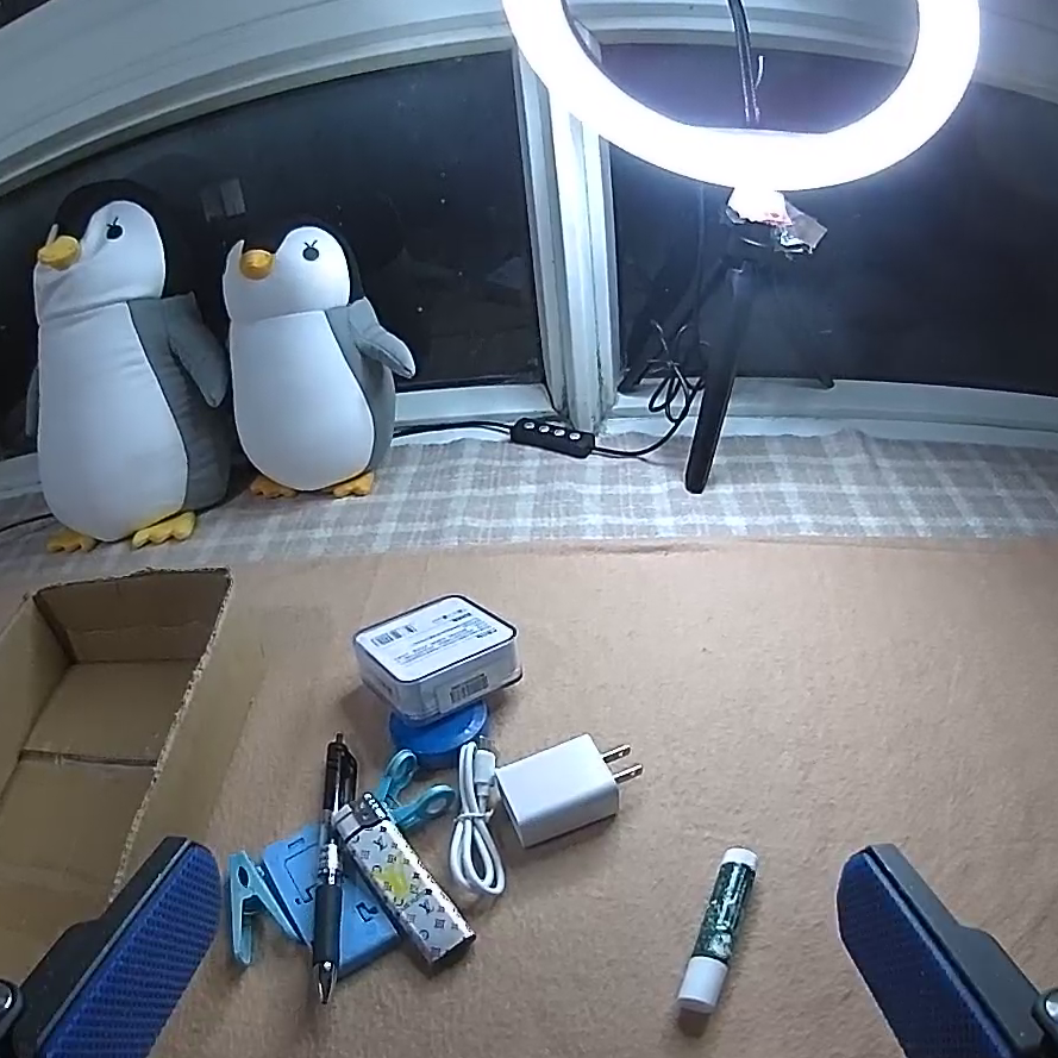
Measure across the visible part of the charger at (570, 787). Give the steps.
True size ≈ 3.7 cm
Edges: (555, 746), (585, 825)
Size in the image = √((585 − 555)² + (825 − 746)²) = 85 px
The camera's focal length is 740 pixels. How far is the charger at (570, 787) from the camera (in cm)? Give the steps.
Depth = focal length × true size / size in the image = 740 × 3.7 / 85 = 32.2 cm
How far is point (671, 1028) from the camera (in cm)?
24.9
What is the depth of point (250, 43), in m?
0.357
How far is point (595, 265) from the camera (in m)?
0.491
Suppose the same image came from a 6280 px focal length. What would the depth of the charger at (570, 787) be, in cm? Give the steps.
Depth = focal length × true size / size in the image = 6280 × 3.7 / 85 = 273.4 cm
